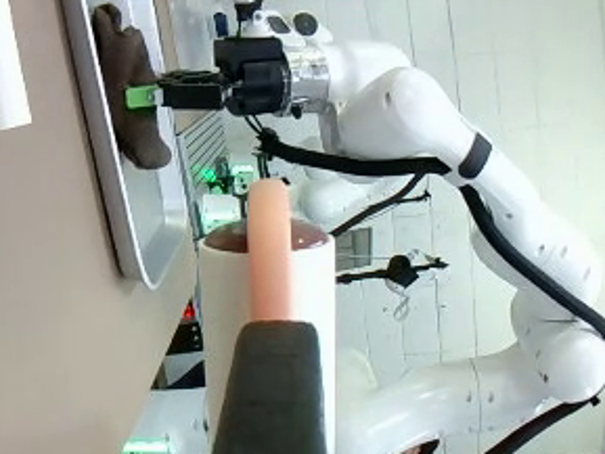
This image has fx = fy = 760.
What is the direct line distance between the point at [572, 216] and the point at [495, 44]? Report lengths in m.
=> They're about 0.96 metres apart.
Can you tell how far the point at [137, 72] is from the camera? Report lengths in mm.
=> Roughly 804 millimetres from the viewpoint.
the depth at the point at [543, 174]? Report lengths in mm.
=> Estimated at 3797 millimetres.
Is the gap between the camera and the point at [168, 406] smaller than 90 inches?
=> yep
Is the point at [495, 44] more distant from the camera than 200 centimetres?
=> yep
